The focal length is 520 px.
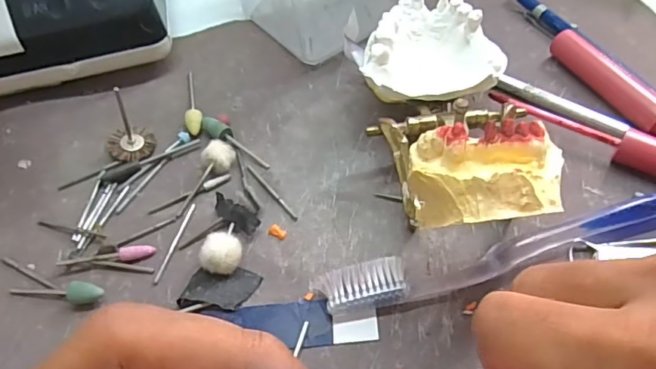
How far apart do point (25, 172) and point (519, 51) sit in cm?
29.4

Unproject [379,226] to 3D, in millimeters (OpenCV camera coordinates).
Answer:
(25, 20, 253)

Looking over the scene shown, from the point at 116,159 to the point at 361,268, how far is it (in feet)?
0.49

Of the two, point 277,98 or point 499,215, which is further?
point 277,98

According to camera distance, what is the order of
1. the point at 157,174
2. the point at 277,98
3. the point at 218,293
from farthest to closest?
the point at 277,98 > the point at 157,174 > the point at 218,293

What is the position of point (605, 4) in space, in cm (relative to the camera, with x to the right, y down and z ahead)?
(18.4, -11.9, 34.2)

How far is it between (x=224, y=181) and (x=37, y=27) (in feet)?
0.44

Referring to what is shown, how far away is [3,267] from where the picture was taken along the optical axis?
25.4 centimetres

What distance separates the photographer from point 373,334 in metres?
0.22

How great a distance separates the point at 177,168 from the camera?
285 mm

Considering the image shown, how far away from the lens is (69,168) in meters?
0.29

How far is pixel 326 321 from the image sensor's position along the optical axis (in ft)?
0.74

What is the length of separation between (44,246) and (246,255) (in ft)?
0.33

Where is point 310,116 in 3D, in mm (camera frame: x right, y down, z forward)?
(-10, -39, 301)

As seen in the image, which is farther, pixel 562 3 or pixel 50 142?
pixel 562 3

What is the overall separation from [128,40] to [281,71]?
89 mm

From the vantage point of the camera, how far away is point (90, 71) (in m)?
0.31

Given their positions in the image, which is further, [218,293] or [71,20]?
[71,20]

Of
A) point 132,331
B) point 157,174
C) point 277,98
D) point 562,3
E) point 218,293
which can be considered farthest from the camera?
point 562,3

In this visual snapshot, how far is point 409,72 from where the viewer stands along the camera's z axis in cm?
26.3

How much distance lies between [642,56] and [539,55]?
0.191 ft

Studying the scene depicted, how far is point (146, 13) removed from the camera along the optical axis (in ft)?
0.98

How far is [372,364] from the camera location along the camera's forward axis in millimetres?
213
